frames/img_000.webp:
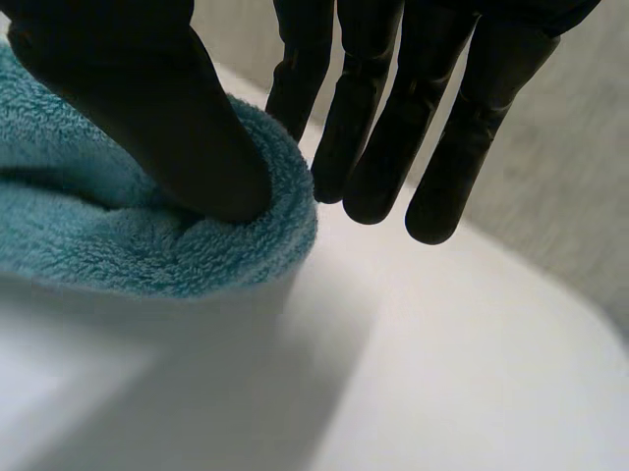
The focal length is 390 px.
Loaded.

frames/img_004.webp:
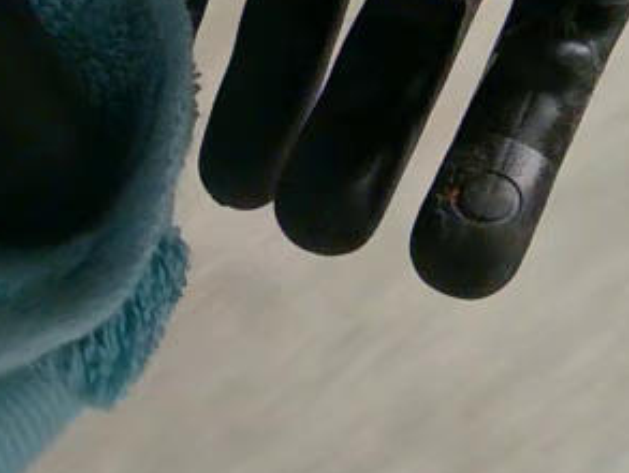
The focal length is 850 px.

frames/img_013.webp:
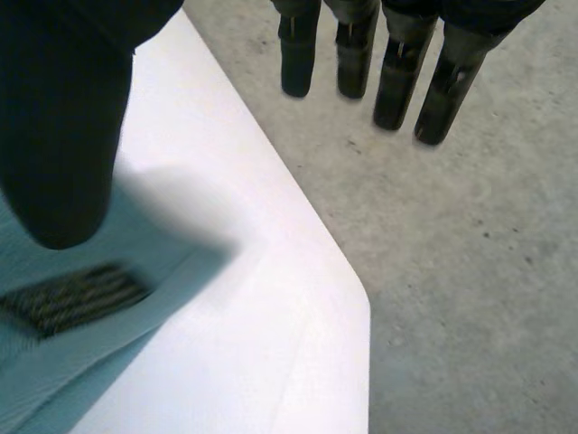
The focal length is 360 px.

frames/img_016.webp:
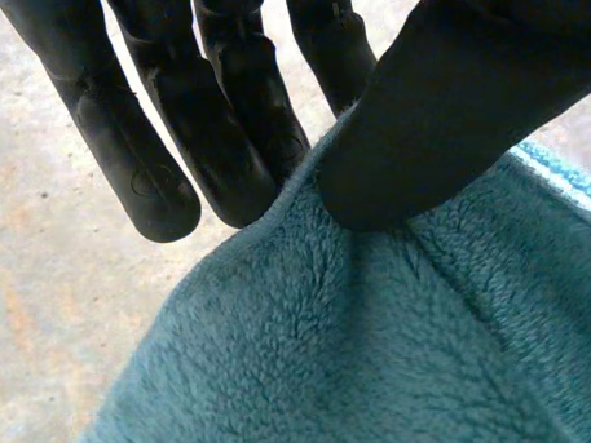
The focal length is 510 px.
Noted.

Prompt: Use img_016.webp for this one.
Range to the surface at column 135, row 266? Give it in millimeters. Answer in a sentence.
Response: From where the picture was taken, the surface at column 135, row 266 is about 672 millimeters away.

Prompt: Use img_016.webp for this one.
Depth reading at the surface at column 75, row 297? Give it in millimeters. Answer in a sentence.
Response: Relative to the camera, the surface at column 75, row 297 sits at a depth of 649 millimeters.

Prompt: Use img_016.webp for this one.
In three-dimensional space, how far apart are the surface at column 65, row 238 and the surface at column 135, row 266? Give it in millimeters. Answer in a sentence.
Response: The surface at column 135, row 266 lies at a distance from the surface at column 65, row 238 of about 98 millimeters.

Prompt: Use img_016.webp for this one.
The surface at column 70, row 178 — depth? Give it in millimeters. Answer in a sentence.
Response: In camera coordinates, the surface at column 70, row 178 has a depth of 692 millimeters.

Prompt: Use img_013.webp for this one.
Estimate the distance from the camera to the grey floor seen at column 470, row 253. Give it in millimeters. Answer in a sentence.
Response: Along the camera's viewing axis, the grey floor seen at column 470, row 253 is 561 millimeters out.

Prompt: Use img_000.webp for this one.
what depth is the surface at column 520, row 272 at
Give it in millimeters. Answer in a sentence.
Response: The distance between the camera and the surface at column 520, row 272 comes out to 560 millimeters.

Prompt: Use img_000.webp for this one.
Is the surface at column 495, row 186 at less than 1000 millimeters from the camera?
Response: Yes

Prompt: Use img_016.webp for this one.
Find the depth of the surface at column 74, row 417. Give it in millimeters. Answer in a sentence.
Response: The estimated depth of the surface at column 74, row 417 from the camera is 606 millimeters.

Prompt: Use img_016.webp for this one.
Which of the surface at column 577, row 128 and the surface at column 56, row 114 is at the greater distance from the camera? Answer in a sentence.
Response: For the surface at column 577, row 128 versus the surface at column 56, row 114, the deeper object is the surface at column 577, row 128.

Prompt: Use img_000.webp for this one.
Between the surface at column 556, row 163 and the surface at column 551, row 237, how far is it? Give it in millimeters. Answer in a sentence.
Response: Taking depth into account, the surface at column 551, row 237 and the surface at column 556, row 163 are 115 millimeters apart.

